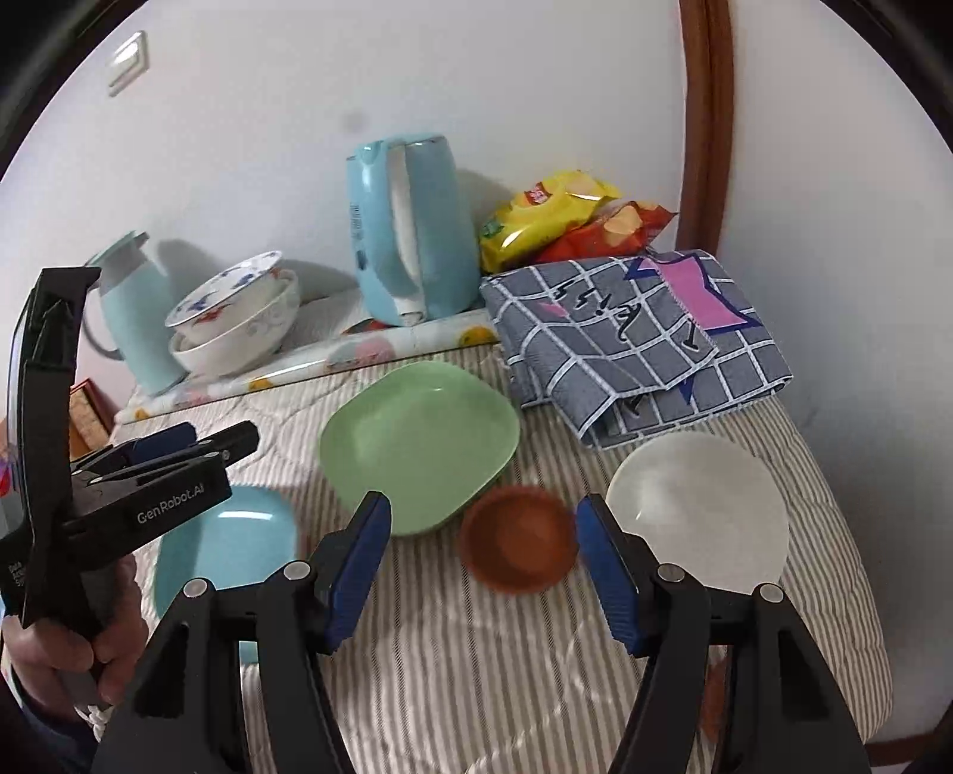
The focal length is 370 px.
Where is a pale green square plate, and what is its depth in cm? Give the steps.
Pixel: (428, 433)
Endpoints: (342, 502), (493, 389)
Apparent span = √((493 - 342)² + (502 - 389)²) = 189 px
True span ≈ 15.1 cm
Depth = focal length × true span / apparent span = 370 × 15.1 / 189 = 29.6 cm
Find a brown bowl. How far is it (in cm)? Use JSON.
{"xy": [517, 533], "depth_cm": 23.3}
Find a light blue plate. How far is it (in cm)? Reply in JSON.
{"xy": [243, 539], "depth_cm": 23.8}
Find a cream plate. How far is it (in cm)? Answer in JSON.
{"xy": [706, 506], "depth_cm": 21.2}
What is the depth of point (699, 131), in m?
0.353
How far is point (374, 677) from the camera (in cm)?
18.0
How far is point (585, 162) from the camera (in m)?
0.422
